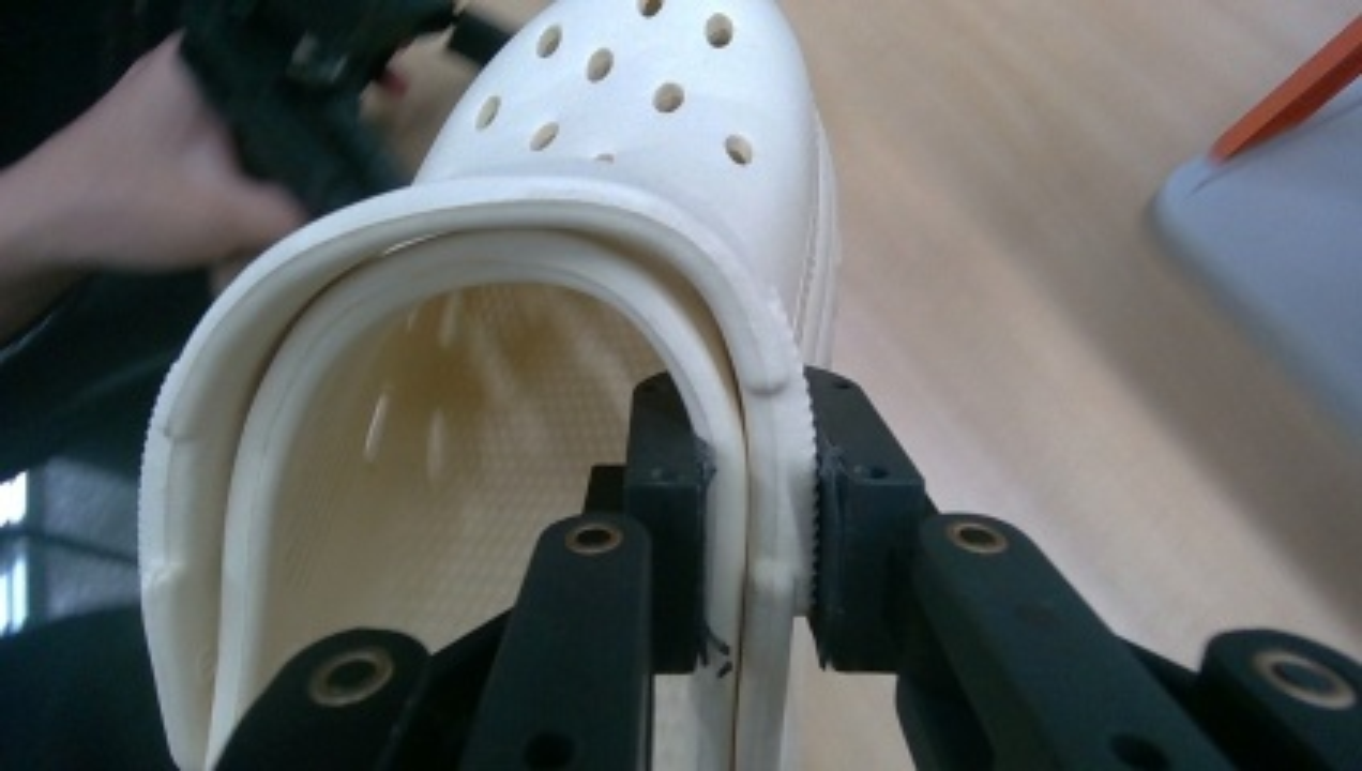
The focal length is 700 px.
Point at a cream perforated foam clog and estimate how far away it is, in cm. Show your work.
Location: (689, 252)
Edge pixels: (168, 383), (801, 383)
Apparent size = 801 - 168 = 633 px
True size ~ 8.0 cm
Distance = focal length * true size / apparent size = 700 * 8.0 / 633 = 8.8 cm
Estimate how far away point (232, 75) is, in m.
0.231
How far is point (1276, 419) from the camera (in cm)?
21.8
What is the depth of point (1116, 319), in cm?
24.0
